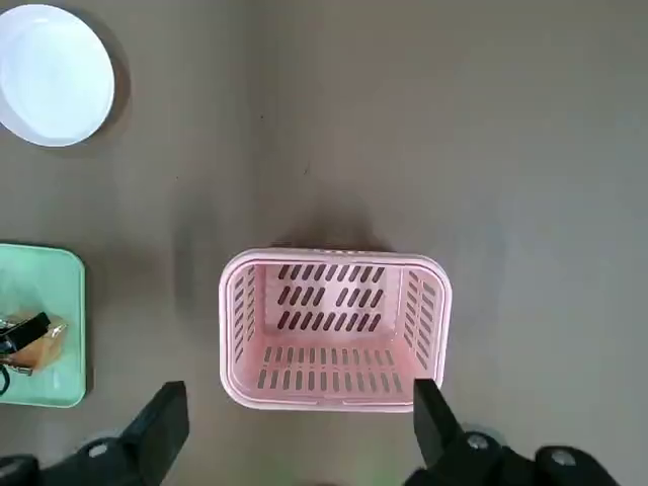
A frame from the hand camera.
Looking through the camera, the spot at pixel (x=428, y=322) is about 51.1 centimetres away.
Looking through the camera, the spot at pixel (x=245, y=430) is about 66.2 centimetres away.
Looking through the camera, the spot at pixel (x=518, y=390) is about 65.2 centimetres away.
